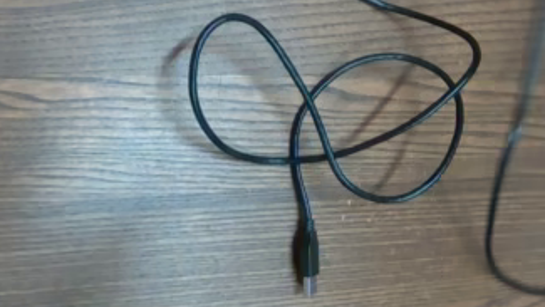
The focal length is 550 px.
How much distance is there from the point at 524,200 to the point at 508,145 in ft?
0.145

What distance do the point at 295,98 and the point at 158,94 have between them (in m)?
0.091

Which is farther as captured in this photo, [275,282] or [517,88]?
[517,88]

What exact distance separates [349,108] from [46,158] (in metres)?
0.200

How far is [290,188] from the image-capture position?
36.0 cm

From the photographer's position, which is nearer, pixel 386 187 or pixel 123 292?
pixel 123 292

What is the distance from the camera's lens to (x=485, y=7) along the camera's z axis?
0.426 metres

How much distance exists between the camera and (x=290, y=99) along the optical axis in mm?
362

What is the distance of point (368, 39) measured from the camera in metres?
0.386

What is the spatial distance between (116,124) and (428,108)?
21.3 centimetres

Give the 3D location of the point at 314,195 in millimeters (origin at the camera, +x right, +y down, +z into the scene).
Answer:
(27, 28, 366)

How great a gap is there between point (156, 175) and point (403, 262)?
0.184 metres

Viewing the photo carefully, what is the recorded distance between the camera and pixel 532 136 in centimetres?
43.8

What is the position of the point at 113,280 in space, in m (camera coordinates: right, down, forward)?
(-0.094, 0.075, 0.315)

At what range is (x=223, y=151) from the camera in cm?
34.3

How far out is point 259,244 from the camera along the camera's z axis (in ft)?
1.147

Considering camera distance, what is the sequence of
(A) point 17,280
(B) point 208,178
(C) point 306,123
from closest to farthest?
(A) point 17,280 → (B) point 208,178 → (C) point 306,123

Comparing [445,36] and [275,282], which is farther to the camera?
[445,36]

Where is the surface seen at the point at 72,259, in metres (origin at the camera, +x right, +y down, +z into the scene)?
(-0.116, 0.061, 0.307)

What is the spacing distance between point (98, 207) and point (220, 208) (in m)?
0.075

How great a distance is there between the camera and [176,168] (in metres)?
0.332

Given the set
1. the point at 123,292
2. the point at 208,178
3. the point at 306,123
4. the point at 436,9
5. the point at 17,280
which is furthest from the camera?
the point at 436,9

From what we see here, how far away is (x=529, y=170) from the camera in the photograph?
1.426 feet
